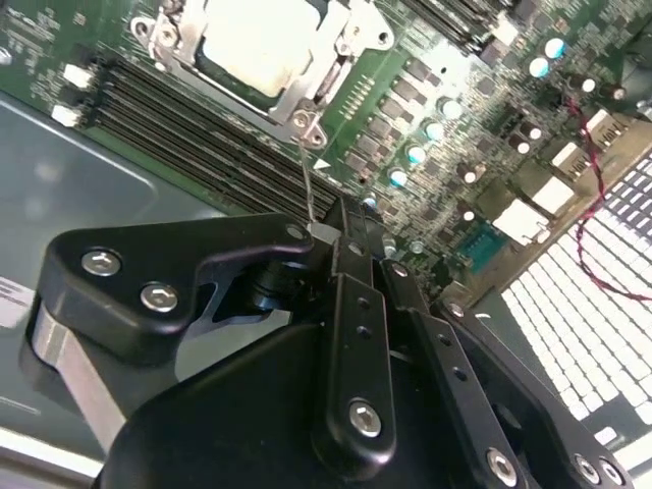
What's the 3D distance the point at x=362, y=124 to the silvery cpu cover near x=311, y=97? 2.9 centimetres
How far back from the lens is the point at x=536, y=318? 18.0 centimetres
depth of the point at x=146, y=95 19.4 centimetres
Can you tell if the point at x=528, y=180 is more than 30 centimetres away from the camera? no
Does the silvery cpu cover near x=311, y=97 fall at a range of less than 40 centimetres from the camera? yes
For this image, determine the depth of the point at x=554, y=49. 17.5 centimetres
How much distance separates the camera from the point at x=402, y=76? 18.9 centimetres
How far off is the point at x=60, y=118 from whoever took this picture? 18.3 centimetres
